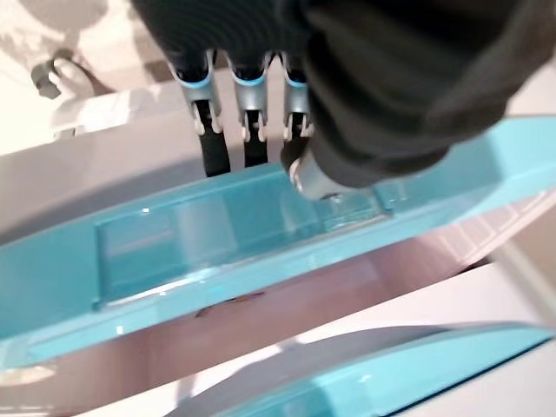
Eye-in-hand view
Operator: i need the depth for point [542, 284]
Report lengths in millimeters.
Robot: About 229 mm from the camera.
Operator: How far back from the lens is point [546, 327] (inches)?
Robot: Close to 8.1 in.
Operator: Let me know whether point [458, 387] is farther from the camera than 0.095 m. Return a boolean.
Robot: true
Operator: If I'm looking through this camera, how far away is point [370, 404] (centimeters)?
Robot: Approximately 18.0 cm.
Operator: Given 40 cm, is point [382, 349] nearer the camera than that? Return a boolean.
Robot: true
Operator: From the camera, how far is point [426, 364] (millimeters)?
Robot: 194 mm.
